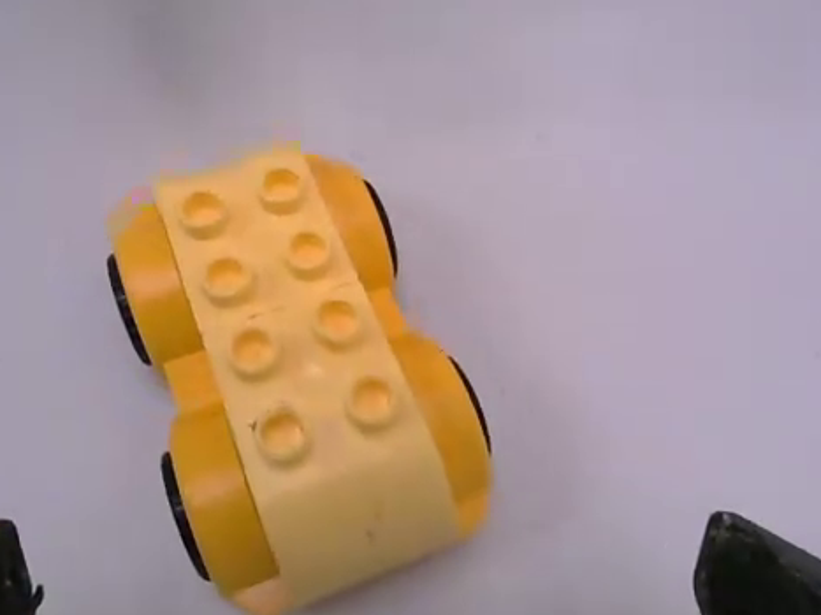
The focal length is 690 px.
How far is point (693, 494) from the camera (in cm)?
15.2
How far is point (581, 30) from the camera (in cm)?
22.0
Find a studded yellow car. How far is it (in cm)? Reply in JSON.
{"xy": [303, 382], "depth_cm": 12.1}
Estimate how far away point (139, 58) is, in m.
0.21
